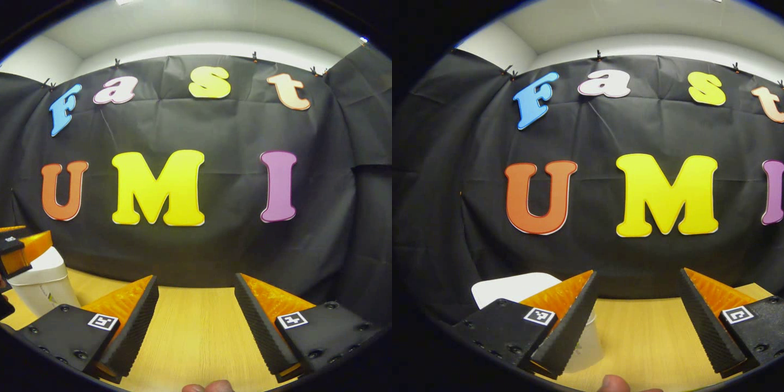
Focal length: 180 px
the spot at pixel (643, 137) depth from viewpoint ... 53.7 centimeters
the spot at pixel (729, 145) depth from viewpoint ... 44.9 centimeters
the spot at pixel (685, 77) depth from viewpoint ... 51.8 centimeters
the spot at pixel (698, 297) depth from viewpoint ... 7.3 centimeters
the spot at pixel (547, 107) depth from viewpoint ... 65.4 centimeters
